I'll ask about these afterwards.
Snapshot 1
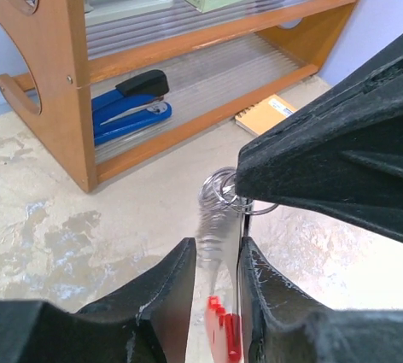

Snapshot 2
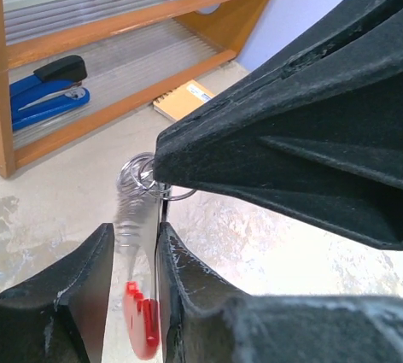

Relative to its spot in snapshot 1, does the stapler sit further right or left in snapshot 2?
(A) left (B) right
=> A
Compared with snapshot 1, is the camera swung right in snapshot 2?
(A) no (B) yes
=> B
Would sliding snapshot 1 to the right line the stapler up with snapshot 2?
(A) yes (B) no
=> B
